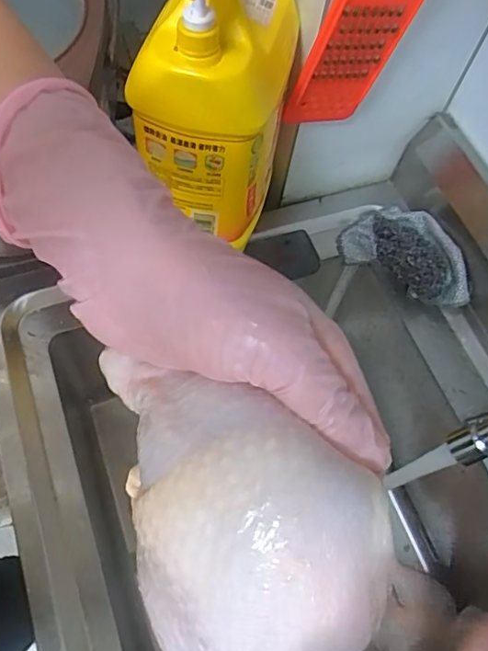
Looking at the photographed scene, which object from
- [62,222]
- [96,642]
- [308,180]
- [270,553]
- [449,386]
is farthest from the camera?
[308,180]

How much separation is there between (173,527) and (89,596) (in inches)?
15.76

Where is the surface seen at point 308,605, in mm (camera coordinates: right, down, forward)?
(17, 77, 147)

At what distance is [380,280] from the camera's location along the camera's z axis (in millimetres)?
699

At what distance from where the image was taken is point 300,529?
147 millimetres

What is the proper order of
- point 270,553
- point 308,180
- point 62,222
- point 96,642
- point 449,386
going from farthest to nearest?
point 308,180
point 449,386
point 96,642
point 62,222
point 270,553

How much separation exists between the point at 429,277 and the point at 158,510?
56.7 centimetres

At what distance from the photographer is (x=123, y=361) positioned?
0.204 meters

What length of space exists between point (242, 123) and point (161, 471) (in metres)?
0.359

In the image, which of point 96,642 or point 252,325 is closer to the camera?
point 252,325

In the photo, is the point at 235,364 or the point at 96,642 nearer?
the point at 235,364

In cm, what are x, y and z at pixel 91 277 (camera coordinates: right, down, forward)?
(-5.1, -1.6, 17.4)

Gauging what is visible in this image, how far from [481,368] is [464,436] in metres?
0.344

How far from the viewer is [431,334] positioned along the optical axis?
66.8 centimetres

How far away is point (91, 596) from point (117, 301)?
41.9 centimetres

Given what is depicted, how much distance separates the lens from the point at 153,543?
0.159m

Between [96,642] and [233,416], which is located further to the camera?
[96,642]

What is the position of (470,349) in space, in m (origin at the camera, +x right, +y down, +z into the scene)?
(0.279, 0.030, 0.675)

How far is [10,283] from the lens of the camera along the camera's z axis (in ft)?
1.998

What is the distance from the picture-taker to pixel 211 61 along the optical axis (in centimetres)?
41.0

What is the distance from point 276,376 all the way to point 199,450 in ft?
0.102

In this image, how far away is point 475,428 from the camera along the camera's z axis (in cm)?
34.5

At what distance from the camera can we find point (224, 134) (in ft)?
1.493
